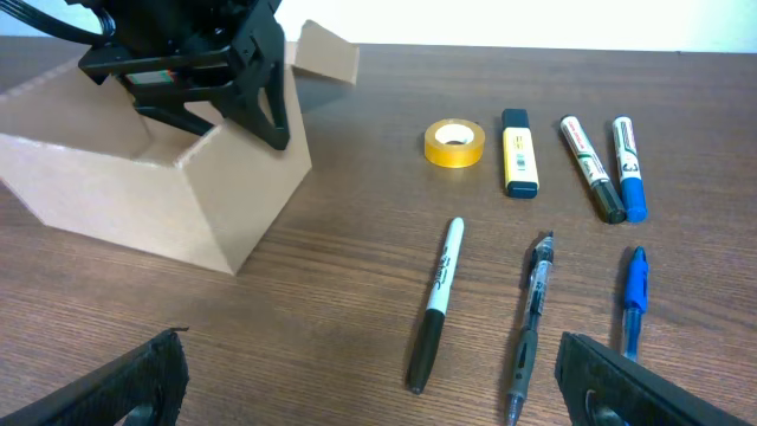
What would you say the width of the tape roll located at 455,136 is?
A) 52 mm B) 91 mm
A) 52 mm
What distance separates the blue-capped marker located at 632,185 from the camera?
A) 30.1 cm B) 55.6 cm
A) 30.1 cm
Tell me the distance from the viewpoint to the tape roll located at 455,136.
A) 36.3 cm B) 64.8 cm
A) 36.3 cm
